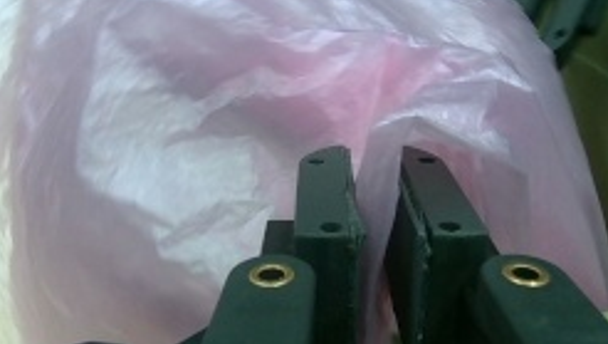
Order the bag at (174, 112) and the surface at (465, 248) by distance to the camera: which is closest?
The surface at (465, 248) is the nearer one.
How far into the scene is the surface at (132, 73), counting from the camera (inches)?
It's 6.3 inches away.
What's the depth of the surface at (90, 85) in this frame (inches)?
Close to 6.3 inches.
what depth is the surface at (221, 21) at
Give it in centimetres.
The camera is 16.5 centimetres from the surface at (221, 21).
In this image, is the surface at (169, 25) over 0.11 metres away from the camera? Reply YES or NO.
YES
